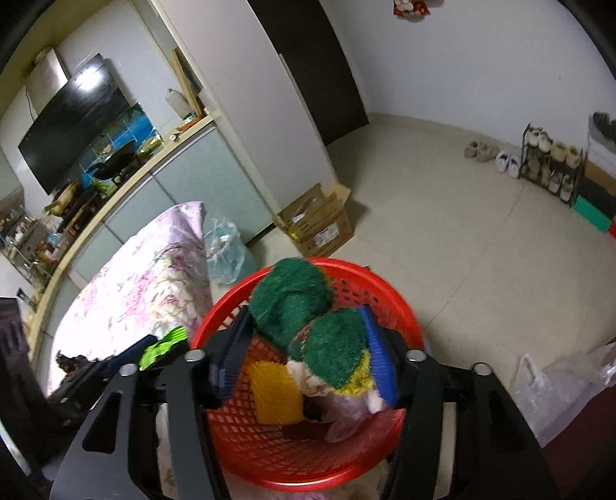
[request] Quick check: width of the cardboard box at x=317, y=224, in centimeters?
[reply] 31.1
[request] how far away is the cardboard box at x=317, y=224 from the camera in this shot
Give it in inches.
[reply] 39.5
